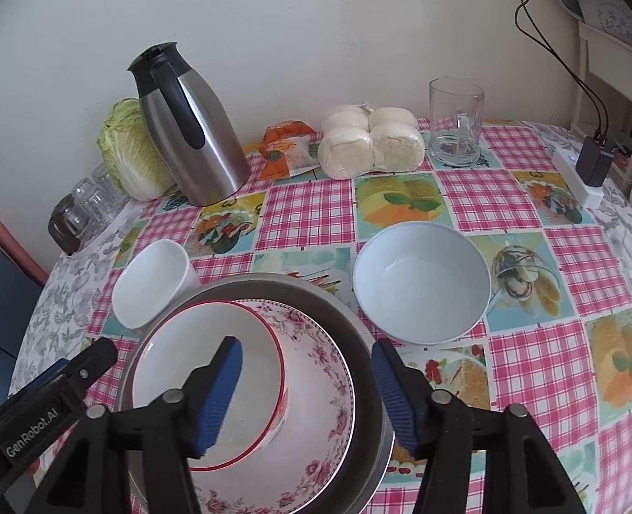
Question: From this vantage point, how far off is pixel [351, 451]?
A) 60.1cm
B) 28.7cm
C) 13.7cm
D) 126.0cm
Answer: C) 13.7cm

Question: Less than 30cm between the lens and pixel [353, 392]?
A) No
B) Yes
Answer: B) Yes

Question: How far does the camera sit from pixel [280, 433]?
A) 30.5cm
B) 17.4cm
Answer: B) 17.4cm

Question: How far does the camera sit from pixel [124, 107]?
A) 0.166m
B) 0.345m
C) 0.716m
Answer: B) 0.345m

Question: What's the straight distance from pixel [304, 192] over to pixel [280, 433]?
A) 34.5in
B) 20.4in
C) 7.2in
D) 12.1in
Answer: D) 12.1in

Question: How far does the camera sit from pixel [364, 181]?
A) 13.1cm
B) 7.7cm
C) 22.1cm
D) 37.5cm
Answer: D) 37.5cm

